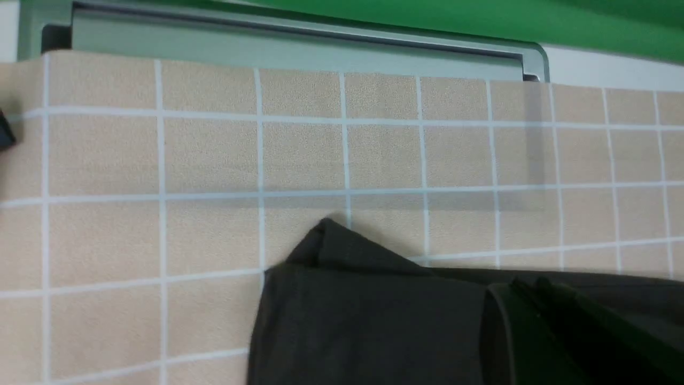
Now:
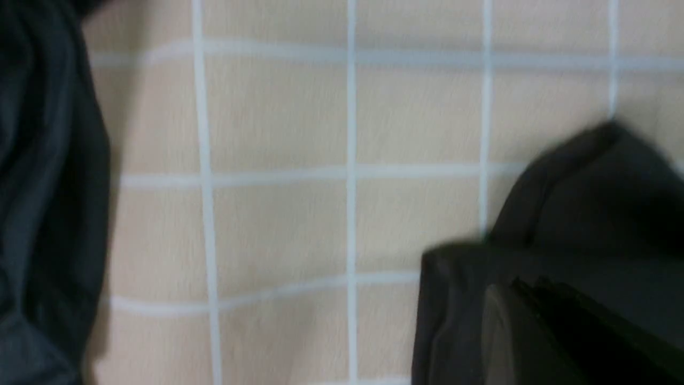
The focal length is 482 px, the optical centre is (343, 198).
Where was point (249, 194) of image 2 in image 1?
[79, 299]
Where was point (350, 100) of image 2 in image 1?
[159, 229]
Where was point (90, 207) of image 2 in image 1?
out of view
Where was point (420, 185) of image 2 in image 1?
[219, 283]
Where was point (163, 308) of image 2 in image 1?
out of view
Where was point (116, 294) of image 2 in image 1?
out of view
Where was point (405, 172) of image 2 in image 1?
[207, 275]
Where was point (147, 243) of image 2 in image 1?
[3, 338]
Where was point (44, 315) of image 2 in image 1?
out of view
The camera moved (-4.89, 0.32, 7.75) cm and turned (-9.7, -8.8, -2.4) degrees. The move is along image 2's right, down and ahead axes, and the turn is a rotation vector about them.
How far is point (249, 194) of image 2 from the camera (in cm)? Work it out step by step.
Same point in image 1: (79, 299)
Lens distortion: small
With the camera's turn undone = (79, 299) rotated by (9.7, 8.8, 2.4) degrees = (170, 203)
Parallax in x = 170 - 249 = -79 px
Pixels from centre = 170 - 343 = -173 px
Depth = (focal length × move right - pixels from centre × move ahead) / parallax = (482 × (-4.89) - (-173) × 7.75) / (-79) = (-2356.98 - (-1340.75)) / (-79) = -1016.23 / (-79) = 12.9 cm
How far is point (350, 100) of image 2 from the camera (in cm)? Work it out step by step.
Same point in image 1: (159, 229)
Lens distortion: small
With the camera's turn undone = (159, 229) rotated by (9.7, 8.8, 2.4) degrees = (240, 142)
Parallax in x = 240 - 350 = -110 px
Pixels from centre = 240 - 343 = -103 px
Depth = (focal length × move right - pixels from centre × move ahead) / parallax = (482 × (-4.89) - (-103) × 7.75) / (-110) = (-2356.98 - (-798.25)) / (-110) = -1558.73 / (-110) = 14.2 cm
